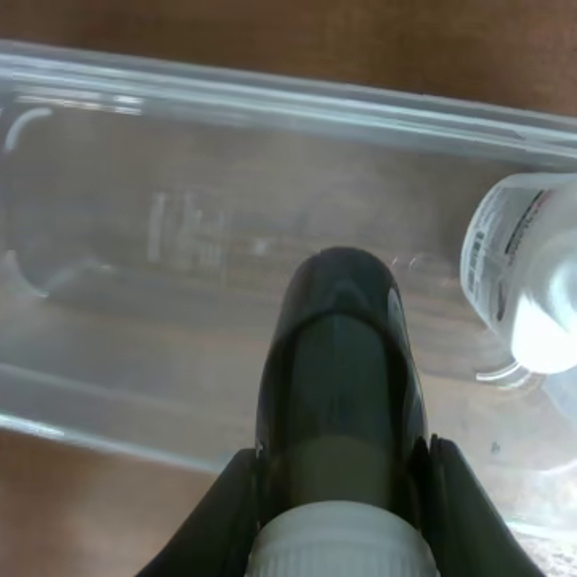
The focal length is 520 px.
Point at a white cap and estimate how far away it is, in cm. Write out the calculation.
Position in the image: (332, 537)
Endpoints: (257, 539), (422, 539)
Span in the image = 422 - 257 = 165 px
Actual span: about 2.3 cm
Distance = focal length * actual span / span in the image = 520 * 2.3 / 165 = 7.2 cm
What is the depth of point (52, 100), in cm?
26.6
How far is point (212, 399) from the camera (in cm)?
29.2
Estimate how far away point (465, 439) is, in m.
0.276
